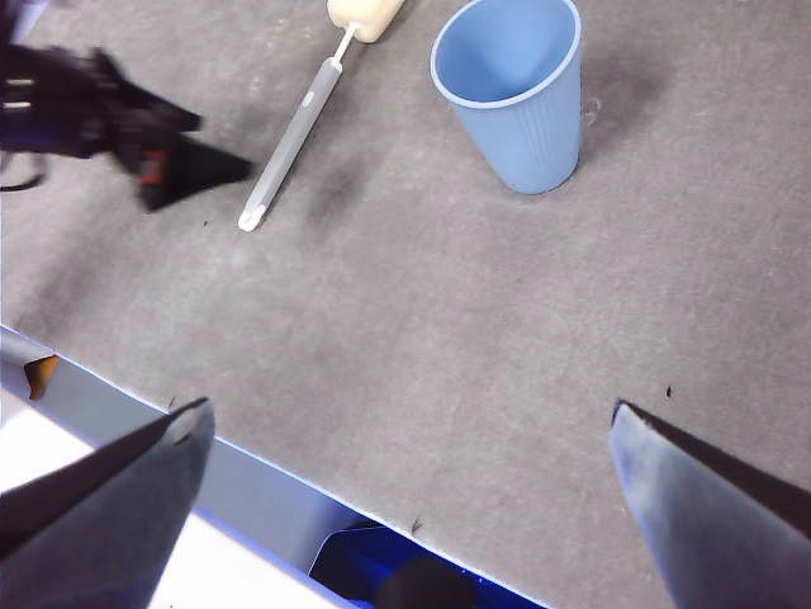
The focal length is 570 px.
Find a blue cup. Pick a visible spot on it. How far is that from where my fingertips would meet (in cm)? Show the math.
Where the fingertips would meet: pixel (415, 413), depth ≈ 13.4 cm
Blue cup: pixel (504, 56), depth ≈ 35.2 cm
Ahead = object depth - fingertip depth = 35.2 - 13.4 = 21.8 cm
Right of the fingertips ≈ 5.5 cm
Down from the fingertips ≈ -17.7 cm
Distance = √(ahead² + right² + down²) = √(21.8² + 5.5² + (-17.7)²) = 28.6 cm
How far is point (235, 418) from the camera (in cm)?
40.8
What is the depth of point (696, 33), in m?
0.388
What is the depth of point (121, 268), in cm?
51.3
